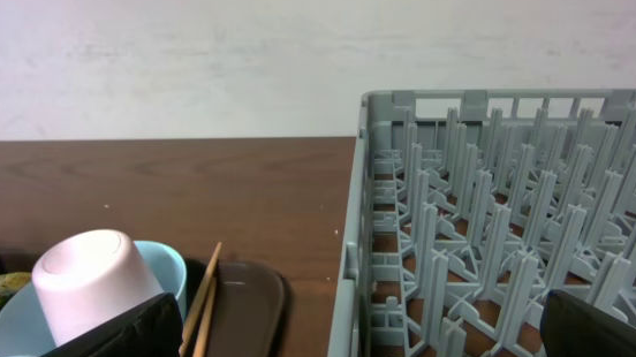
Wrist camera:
### Does the right side of the frame lie nearer to the pale round cup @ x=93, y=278 than the left side does?
No.

### Which vertical line of a 3x3 composition grid lies farther from the small light-blue bowl @ x=19, y=333: left or right?
Right.

